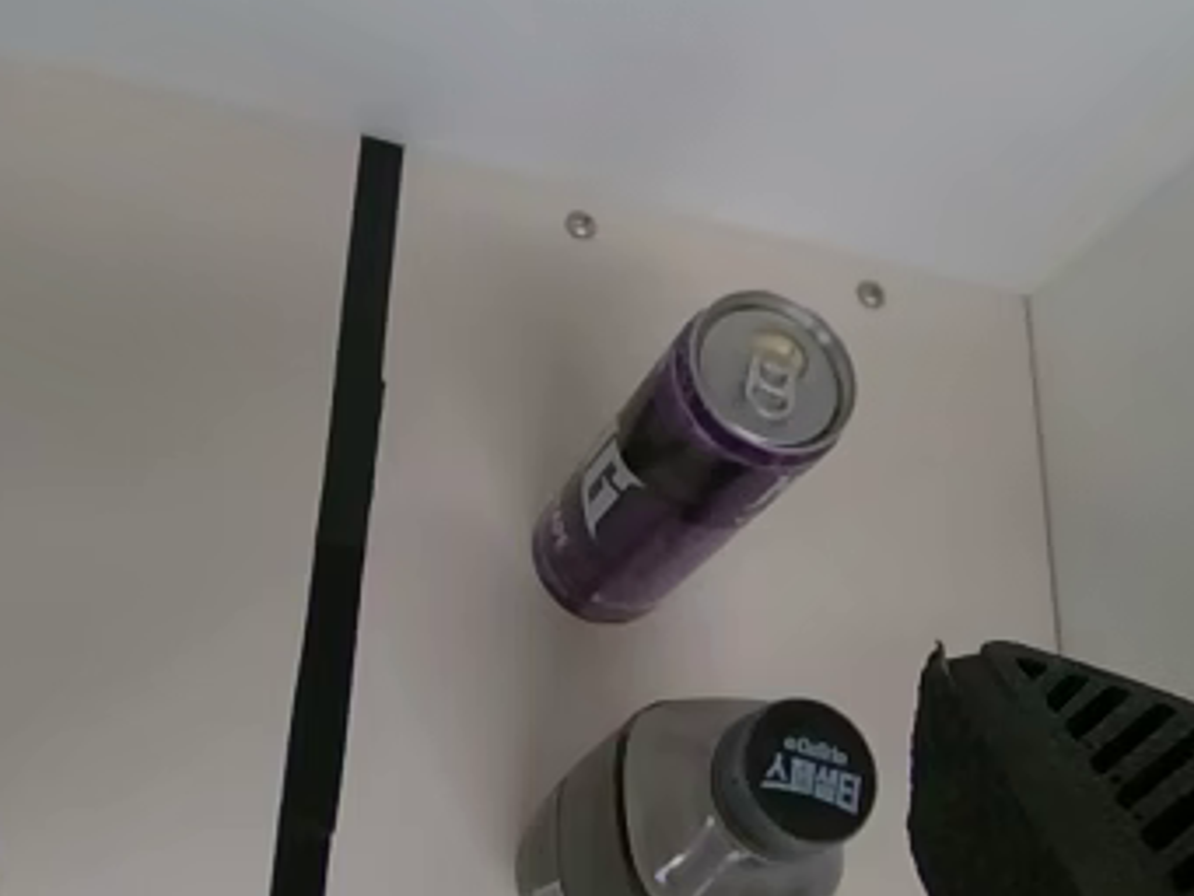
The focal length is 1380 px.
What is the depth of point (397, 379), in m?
0.541
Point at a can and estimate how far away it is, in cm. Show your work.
Position in the image: (747, 400)
Endpoints: (630, 401), (749, 519)
Apparent size = √((749 − 630)² + (519 − 401)²) = 168 px
True size ≈ 5.2 cm
Depth = focal length × true size ÷ apparent size = 1380 × 5.2 ÷ 168 = 42.7 cm
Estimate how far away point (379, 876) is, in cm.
47.2
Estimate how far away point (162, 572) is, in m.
0.486
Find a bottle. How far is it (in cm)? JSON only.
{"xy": [695, 831], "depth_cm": 36.5}
